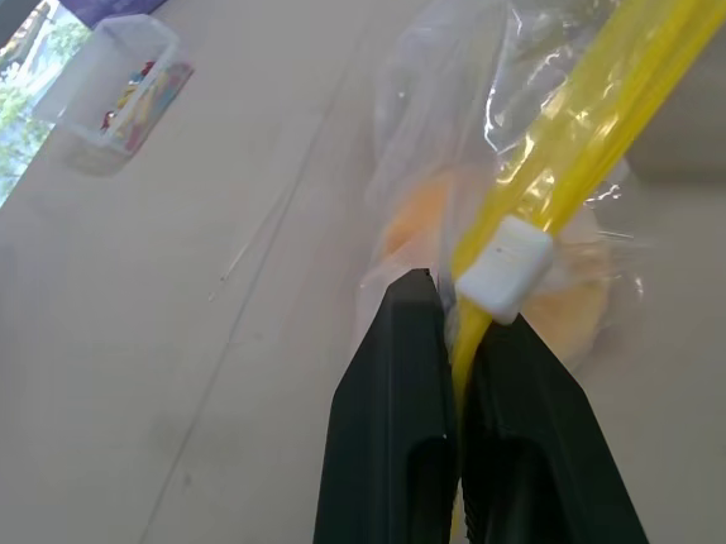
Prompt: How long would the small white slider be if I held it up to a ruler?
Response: 13mm

